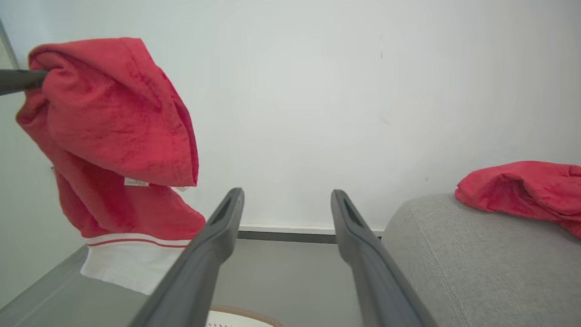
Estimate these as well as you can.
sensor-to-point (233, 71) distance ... 24.3 inches
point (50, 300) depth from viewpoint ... 26.6 inches
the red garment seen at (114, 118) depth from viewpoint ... 7.8 inches
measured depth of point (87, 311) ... 25.1 inches
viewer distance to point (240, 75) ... 24.3 inches
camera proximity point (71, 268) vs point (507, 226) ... point (507, 226)
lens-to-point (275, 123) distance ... 25.9 inches
